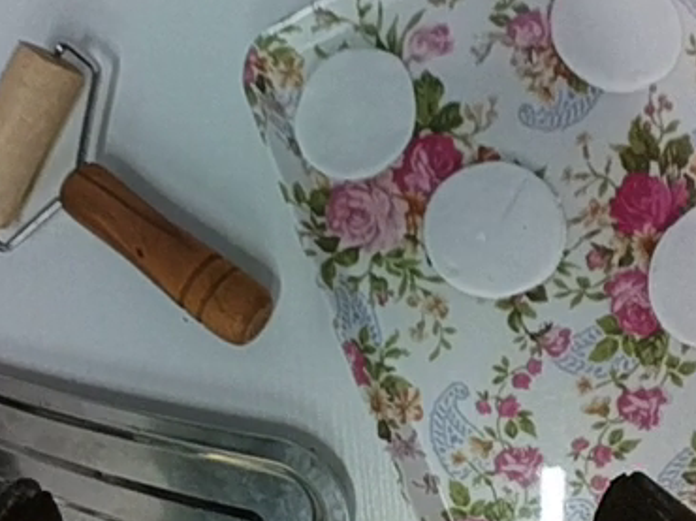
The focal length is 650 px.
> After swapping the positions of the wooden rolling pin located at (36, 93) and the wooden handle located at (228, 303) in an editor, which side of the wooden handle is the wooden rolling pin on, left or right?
right
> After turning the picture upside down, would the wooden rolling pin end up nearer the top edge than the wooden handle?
no
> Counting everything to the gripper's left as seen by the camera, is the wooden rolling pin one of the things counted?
yes
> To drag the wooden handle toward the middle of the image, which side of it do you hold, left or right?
right
